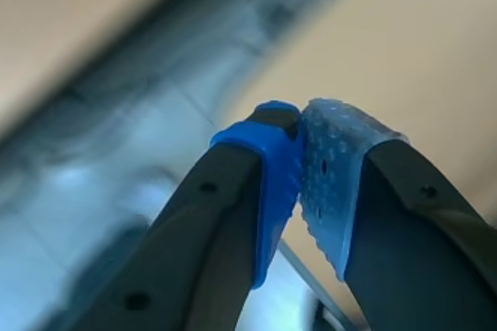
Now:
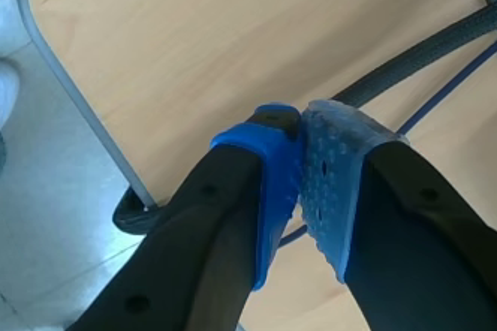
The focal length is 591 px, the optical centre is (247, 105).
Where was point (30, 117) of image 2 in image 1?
hidden
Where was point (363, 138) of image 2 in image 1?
on the gripper
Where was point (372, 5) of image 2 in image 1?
out of view
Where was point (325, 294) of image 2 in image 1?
out of view
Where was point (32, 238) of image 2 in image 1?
out of view
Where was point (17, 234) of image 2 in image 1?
hidden
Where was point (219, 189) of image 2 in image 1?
on the gripper
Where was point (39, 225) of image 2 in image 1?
hidden
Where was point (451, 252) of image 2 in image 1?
on the gripper
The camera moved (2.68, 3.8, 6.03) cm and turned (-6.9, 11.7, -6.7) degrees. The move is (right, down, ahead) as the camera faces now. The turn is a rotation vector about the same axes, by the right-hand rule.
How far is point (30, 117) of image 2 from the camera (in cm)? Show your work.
Match in image 1: hidden, so can't triangulate
Depth by eye: about 105.2 cm
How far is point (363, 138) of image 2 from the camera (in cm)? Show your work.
Match in image 1: it moves with the camera, so can't triangulate
Depth by eye: about 10.7 cm
